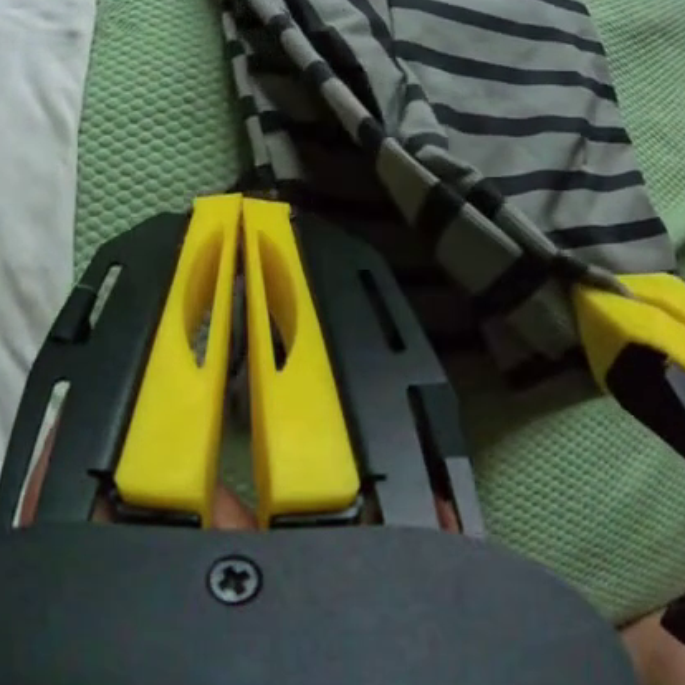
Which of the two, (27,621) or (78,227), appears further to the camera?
(78,227)

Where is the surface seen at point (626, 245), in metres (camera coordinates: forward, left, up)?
(0.305, -0.208, 0.057)

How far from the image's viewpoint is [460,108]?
0.817 feet

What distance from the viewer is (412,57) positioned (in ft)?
0.751

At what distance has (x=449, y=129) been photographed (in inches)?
9.69

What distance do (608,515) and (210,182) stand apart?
34.2 centimetres

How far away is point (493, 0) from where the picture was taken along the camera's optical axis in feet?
0.866

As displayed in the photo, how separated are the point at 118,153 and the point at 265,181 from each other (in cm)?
8.5

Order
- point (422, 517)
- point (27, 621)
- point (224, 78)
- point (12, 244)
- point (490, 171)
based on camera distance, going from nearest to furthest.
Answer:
point (27, 621)
point (422, 517)
point (12, 244)
point (224, 78)
point (490, 171)

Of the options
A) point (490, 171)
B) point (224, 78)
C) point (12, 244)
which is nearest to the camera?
point (12, 244)

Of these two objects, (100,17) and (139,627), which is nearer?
(139,627)

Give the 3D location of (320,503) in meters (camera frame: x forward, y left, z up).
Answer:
(0.071, 0.003, -0.025)

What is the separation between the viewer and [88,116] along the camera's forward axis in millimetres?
204

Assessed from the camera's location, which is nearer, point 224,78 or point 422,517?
point 422,517

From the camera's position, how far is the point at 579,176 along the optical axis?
11.69 inches

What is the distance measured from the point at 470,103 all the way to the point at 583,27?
0.569 ft

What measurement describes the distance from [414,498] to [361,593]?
0.063ft

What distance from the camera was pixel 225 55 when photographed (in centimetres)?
22.6

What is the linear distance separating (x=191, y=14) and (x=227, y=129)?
0.289ft

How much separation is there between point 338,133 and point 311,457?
0.186 meters

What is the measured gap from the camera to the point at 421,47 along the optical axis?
0.763 ft

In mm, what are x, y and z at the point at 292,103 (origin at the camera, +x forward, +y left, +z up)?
(210, 22, 118)

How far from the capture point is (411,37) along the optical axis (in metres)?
0.229
